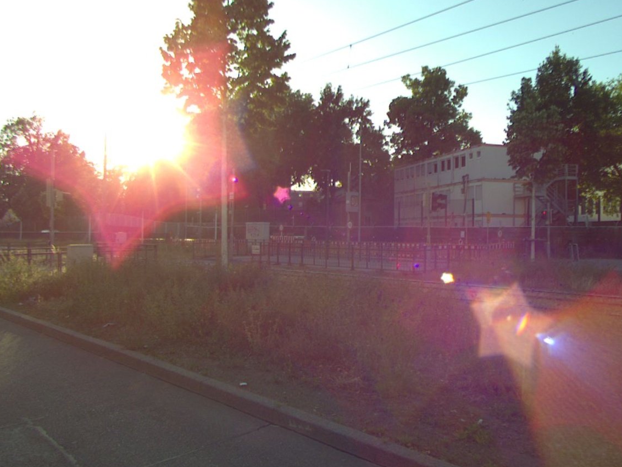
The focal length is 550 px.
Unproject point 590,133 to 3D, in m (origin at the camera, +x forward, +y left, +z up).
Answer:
(49.85, -25.84, 8.91)

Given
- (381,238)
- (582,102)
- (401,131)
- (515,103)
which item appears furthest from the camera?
(401,131)

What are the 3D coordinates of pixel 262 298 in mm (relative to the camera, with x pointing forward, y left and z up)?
(7550, 661, -860)

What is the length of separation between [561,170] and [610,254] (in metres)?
23.4

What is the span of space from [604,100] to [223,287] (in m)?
54.8

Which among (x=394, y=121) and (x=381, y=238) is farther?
(x=394, y=121)

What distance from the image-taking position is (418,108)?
70651 mm

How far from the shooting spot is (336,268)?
23.3m

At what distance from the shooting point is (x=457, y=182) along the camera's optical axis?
47.4 meters

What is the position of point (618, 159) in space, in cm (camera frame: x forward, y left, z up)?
(5623, -3211, 744)

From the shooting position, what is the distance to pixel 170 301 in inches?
320

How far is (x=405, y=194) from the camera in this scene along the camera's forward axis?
57.6 m

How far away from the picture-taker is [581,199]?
6264cm

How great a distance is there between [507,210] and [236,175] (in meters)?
40.1

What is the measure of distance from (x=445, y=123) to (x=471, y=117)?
603cm

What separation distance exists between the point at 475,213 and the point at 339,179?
12.9 m

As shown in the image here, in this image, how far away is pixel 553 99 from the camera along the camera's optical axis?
5037 centimetres

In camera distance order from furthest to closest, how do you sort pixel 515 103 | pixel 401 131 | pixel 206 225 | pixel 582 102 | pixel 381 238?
pixel 206 225 > pixel 401 131 > pixel 515 103 > pixel 582 102 > pixel 381 238

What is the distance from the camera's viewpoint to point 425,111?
66.6 metres

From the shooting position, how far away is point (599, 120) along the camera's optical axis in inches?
1937

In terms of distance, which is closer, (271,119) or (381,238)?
(271,119)

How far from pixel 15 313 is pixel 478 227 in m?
39.7

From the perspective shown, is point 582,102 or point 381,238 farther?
point 582,102
